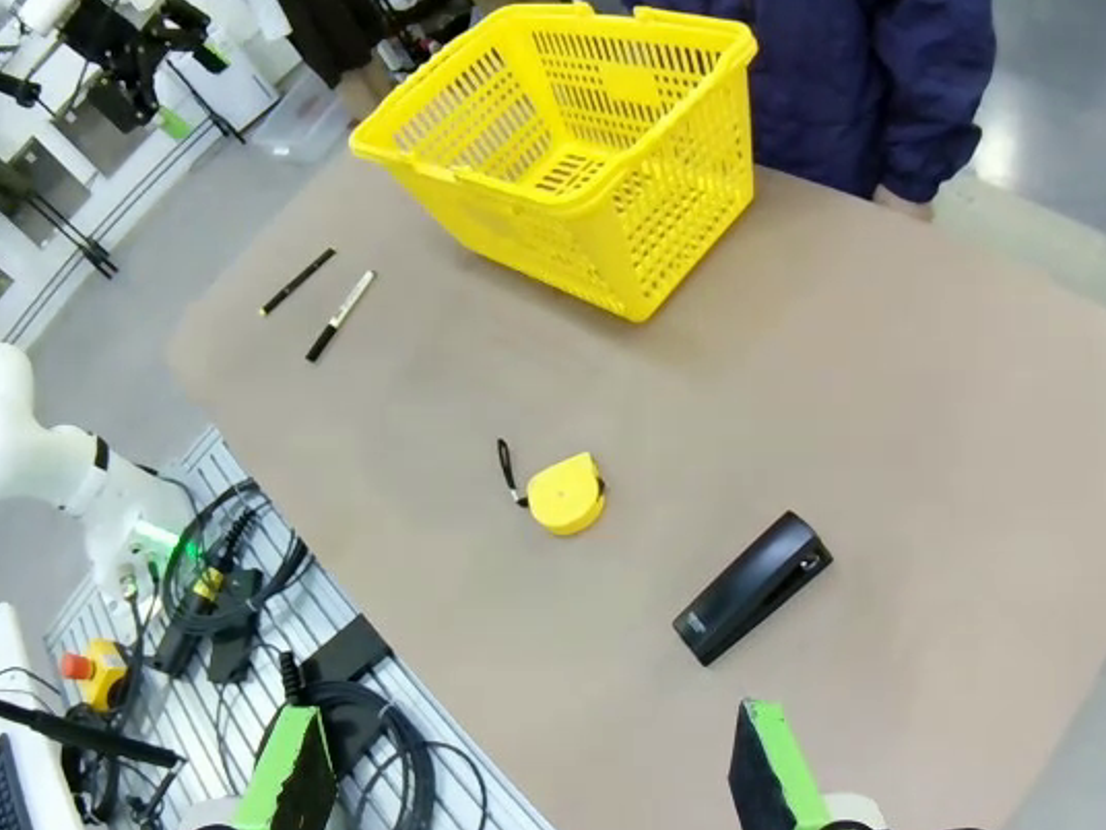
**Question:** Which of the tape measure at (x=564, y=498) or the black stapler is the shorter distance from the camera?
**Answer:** the black stapler

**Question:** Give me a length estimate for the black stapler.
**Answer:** 0.110 meters

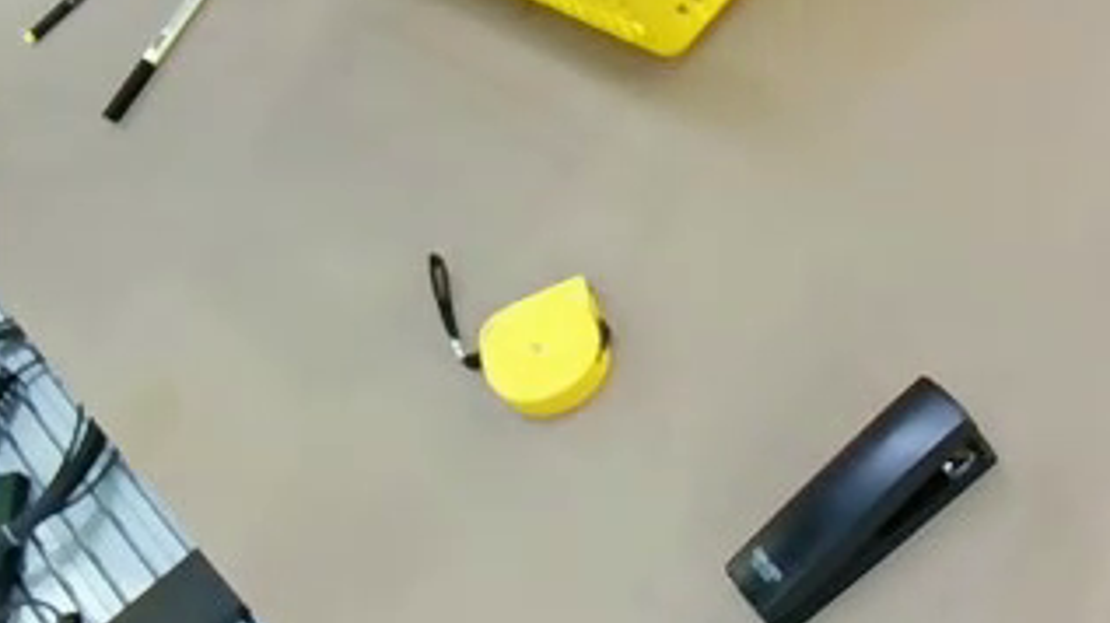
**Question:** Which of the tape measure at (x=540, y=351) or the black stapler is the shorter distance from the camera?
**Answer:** the black stapler

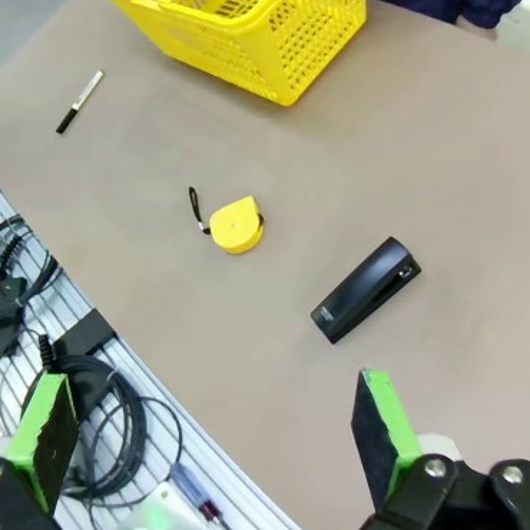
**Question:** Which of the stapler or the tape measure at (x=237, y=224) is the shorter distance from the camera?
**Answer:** the stapler

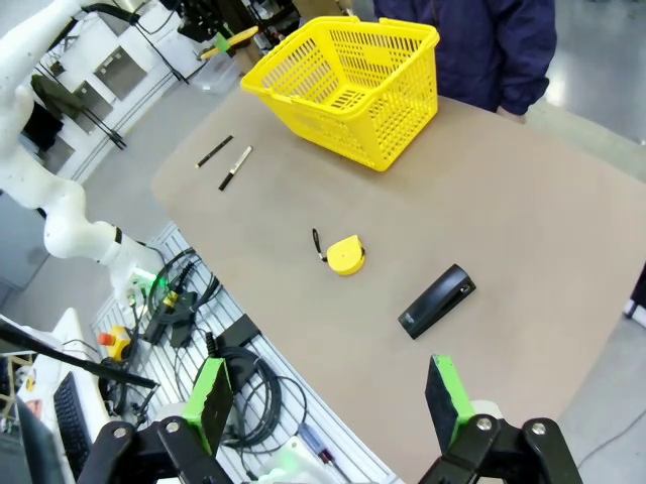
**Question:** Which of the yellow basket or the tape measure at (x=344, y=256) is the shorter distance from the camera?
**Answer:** the tape measure

